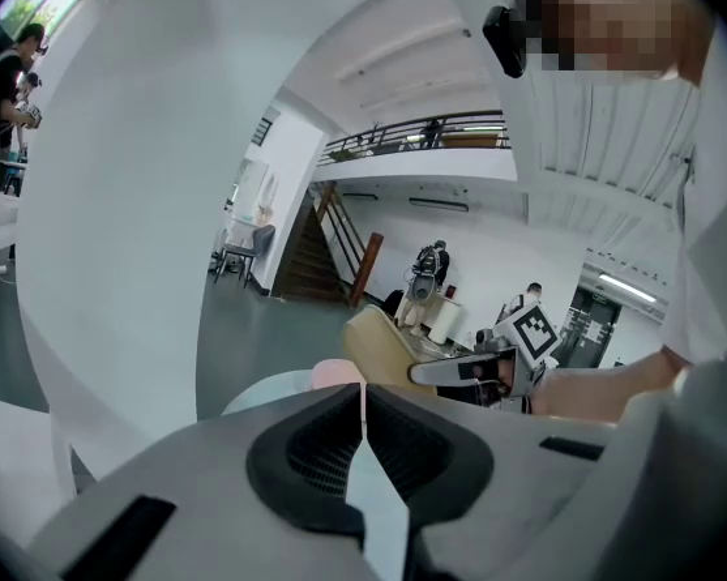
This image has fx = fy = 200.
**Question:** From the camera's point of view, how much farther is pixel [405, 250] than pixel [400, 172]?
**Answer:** 1.12 meters

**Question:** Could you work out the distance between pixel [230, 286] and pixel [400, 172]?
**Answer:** 2.99 meters

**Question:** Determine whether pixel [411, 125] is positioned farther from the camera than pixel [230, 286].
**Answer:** yes

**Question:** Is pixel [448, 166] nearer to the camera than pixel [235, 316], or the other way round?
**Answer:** pixel [235, 316]

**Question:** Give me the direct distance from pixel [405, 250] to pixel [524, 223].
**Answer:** 2.26 meters

